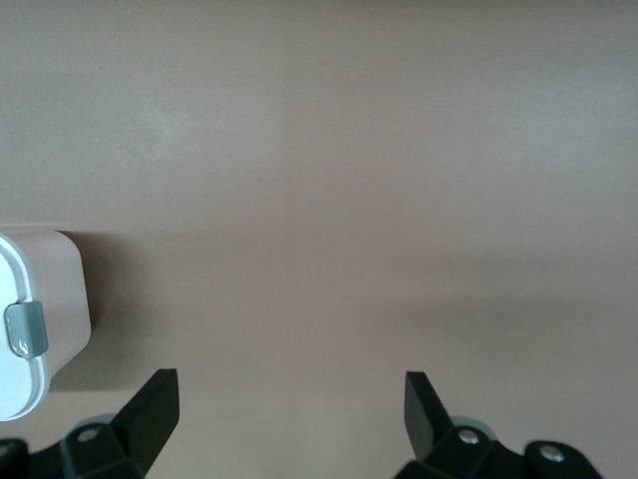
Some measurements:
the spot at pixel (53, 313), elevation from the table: 4.1 inches
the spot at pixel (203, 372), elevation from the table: 0.0 inches
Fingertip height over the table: 16.0 inches
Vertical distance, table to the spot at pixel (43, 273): 4.3 inches
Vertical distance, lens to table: 21.9 inches
